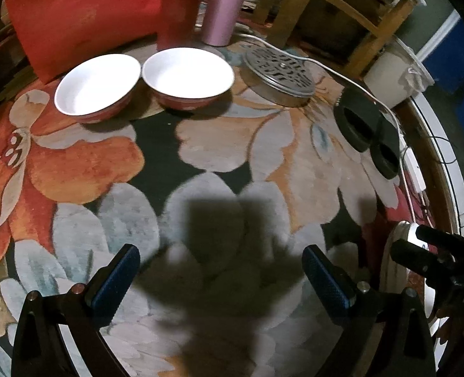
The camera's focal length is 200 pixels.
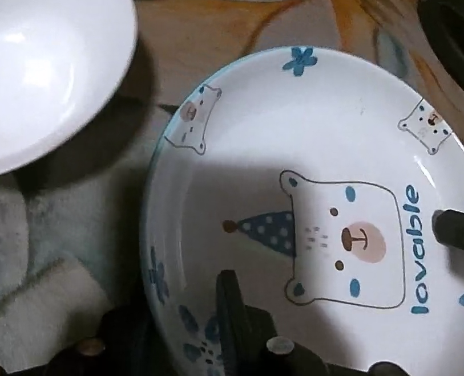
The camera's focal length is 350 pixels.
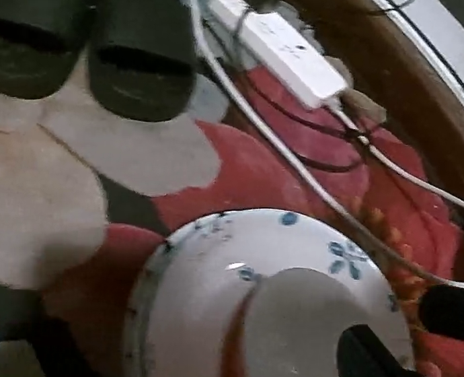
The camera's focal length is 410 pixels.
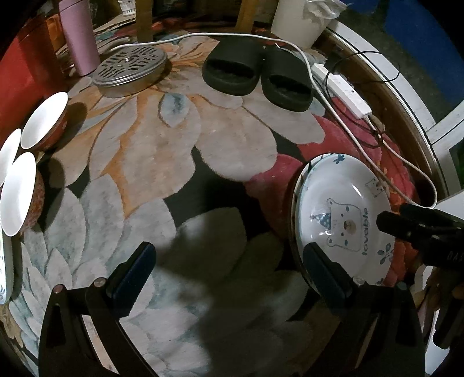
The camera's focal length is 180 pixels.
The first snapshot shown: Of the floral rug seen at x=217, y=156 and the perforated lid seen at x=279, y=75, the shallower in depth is the floral rug.
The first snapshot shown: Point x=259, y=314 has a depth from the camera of 17 cm.
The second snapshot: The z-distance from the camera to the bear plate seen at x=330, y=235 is 16 cm.
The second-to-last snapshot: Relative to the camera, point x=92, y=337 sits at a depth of 22 cm.
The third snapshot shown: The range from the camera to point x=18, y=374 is 19 cm.
